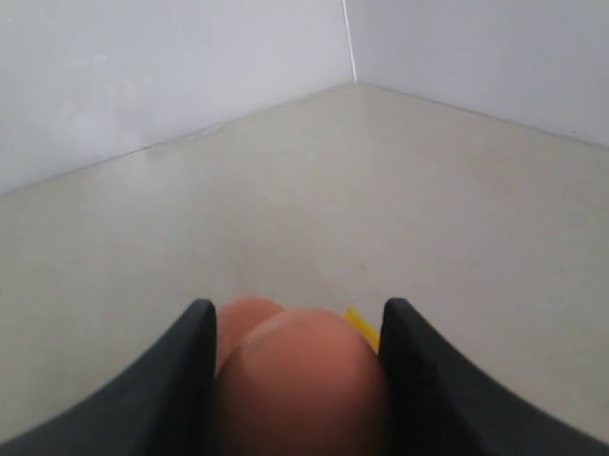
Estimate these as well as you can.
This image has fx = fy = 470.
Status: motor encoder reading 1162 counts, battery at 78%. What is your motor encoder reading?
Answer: The motor encoder reads 1162 counts.
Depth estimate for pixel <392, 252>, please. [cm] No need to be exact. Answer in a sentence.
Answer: In this image, the depth of pixel <392, 252> is roughly 32 cm.
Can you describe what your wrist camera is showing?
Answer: Two dark gripper fingers are around a smooth, rounded orange-brown object, with a similar one and a bit of something yellow behind it, on a plain pale surface with light walls beyond.
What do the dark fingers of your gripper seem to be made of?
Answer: They look like they are made of black plastic or rubber.
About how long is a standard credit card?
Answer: About 8.6 centimetres.
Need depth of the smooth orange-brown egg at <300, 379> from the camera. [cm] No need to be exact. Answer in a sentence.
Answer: The estimated depth of the smooth orange-brown egg at <300, 379> from the camera is 9 cm.
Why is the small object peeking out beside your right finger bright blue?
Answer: It isn't blue; it's yellow.
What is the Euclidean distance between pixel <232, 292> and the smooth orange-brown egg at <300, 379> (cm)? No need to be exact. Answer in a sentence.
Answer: As the crow flies, pixel <232, 292> to the smooth orange-brown egg at <300, 379> is 24 cm.
